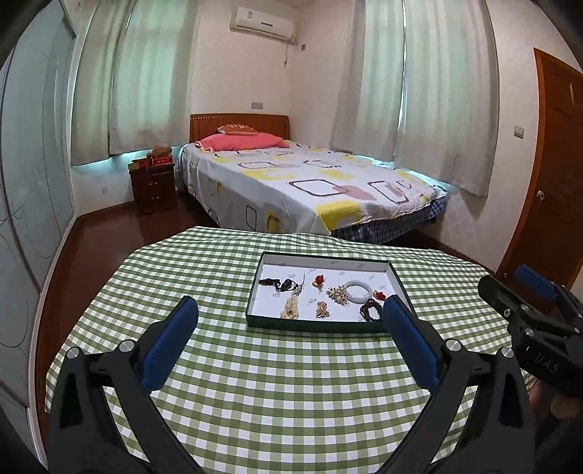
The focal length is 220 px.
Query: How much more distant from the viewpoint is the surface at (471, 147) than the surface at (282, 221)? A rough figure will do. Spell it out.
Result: Thirty centimetres
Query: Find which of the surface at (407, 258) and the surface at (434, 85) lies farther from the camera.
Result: The surface at (434, 85)
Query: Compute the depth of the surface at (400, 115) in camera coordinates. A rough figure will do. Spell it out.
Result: One hundred sixty centimetres
